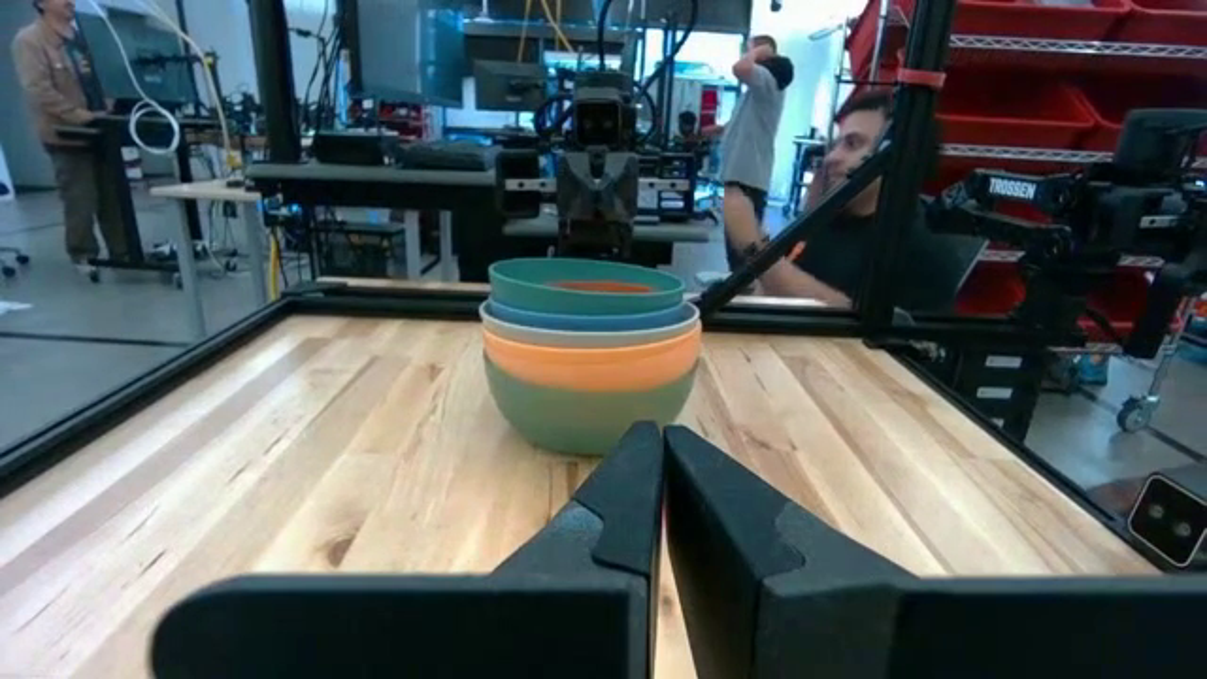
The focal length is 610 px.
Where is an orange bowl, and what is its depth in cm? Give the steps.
Pixel: (644, 366)
Edge pixels: (495, 362), (697, 357)
Apparent span = sqrt((697 - 495)^2 + (362 - 357)^2) = 202 px
Actual span: about 14.7 cm
Depth = focal length * actual span / apparent span = 610 * 14.7 / 202 = 44.4 cm
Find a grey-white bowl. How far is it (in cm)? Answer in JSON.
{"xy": [534, 336], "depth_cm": 40.9}
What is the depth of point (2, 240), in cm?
436.4
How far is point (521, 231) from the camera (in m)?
1.050
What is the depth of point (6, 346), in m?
2.879
